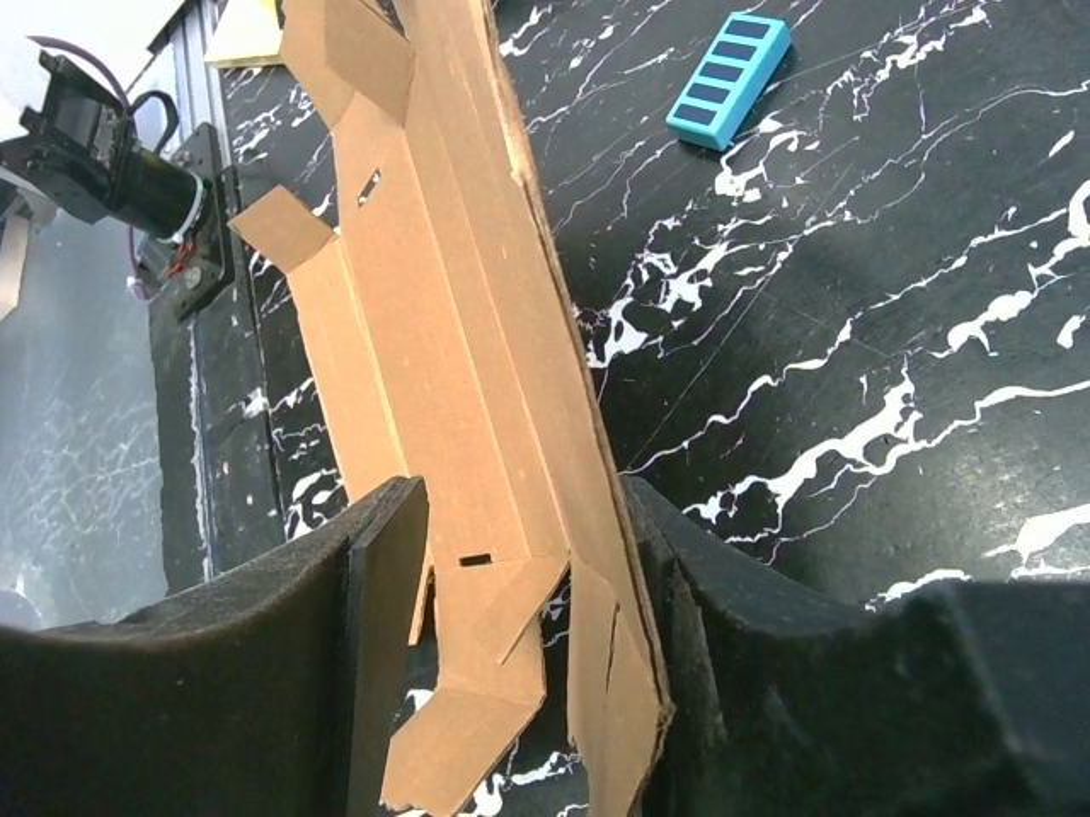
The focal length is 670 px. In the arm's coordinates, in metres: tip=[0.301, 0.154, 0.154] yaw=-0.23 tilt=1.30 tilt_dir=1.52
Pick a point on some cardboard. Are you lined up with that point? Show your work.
Cardboard: at (445, 348)
Spot straight below the gripper: (712, 564)
Error right in the image: about -0.085 m
Error up in the image: about 0.089 m
Image right, in the arm's axes = (cos(yaw), sin(yaw)) = (cos(-0.23), sin(-0.23)) = (0.974, -0.228)
Image up, in the arm's axes = (-sin(yaw), cos(yaw)) = (0.228, 0.974)
Move = error right * image right + error up * image up = -0.085 * (0.974, -0.228) + 0.089 * (0.228, 0.974) = (-0.062, 0.106) m
Goal = tip + move = (0.301, 0.154) + (-0.062, 0.106) = (0.239, 0.260) m
Length of the move = sqrt((-0.062)^2 + 0.106^2) = 0.123 m
Lined up (within 0.02 m)? 0.123 >= 0.02, so no
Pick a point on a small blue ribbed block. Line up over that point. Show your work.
Small blue ribbed block: at (736, 68)
Spot straight below the gripper: (712, 564)
Error right in the image: about 0.041 m
Error up in the image: about 0.209 m
Image right, in the arm's axes = (cos(yaw), sin(yaw)) = (cos(-0.23), sin(-0.23)) = (0.974, -0.228)
Image up, in the arm's axes = (-sin(yaw), cos(yaw)) = (0.228, 0.974)
Move = error right * image right + error up * image up = 0.041 * (0.974, -0.228) + 0.209 * (0.228, 0.974) = (0.088, 0.194) m
Goal = tip + move = (0.301, 0.154) + (0.088, 0.194) = (0.389, 0.348) m
Length of the move = sqrt(0.088^2 + 0.194^2) = 0.213 m
Lined up before the move (within 0.02 m)? 0.213 >= 0.02, so no
